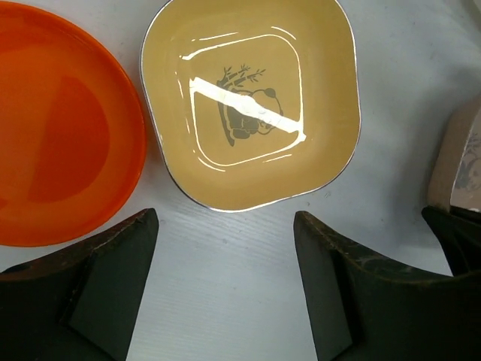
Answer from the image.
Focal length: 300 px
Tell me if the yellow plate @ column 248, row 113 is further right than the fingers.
yes
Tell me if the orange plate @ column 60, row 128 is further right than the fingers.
no
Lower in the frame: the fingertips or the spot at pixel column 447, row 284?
the spot at pixel column 447, row 284
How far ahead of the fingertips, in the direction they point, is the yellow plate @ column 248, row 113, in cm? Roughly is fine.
11 centimeters
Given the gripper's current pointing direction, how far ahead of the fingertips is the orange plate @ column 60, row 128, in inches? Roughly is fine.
3 inches
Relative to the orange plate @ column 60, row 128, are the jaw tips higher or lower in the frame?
lower
